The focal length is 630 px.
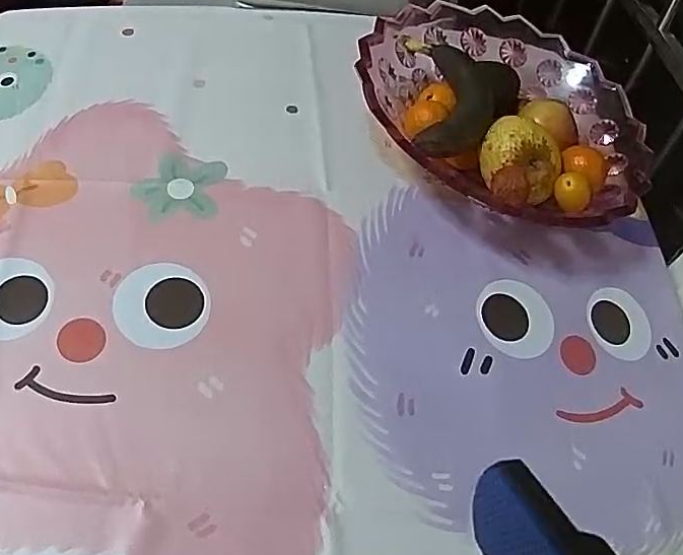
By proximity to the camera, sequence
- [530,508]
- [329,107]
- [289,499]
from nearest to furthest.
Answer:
1. [530,508]
2. [289,499]
3. [329,107]

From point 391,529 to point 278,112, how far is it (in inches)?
14.18

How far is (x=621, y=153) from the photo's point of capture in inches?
20.62

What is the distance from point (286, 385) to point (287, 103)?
0.27m

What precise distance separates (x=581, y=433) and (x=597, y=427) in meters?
0.02

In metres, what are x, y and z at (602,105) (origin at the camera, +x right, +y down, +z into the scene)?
(0.260, -0.163, 0.556)

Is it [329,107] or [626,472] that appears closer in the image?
[626,472]

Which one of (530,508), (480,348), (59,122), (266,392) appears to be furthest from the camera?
(59,122)

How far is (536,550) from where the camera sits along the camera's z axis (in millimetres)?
94

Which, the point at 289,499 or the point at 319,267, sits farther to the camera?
the point at 319,267

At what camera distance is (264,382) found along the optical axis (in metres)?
0.40

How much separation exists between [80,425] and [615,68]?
2.606ft

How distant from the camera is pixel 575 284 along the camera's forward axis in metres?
0.50

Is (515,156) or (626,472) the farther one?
(515,156)

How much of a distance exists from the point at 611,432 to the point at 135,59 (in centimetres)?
53.0

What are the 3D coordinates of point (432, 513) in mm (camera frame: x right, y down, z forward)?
(63, 148, 376)

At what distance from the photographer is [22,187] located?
45.3cm

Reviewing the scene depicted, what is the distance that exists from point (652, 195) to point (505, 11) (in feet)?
1.73

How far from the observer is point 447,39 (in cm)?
57.7

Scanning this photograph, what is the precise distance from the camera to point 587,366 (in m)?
0.46

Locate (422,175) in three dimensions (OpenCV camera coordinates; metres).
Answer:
(0.071, -0.087, 0.531)

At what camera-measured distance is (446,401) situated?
0.42m

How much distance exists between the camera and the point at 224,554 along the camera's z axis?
0.34 metres
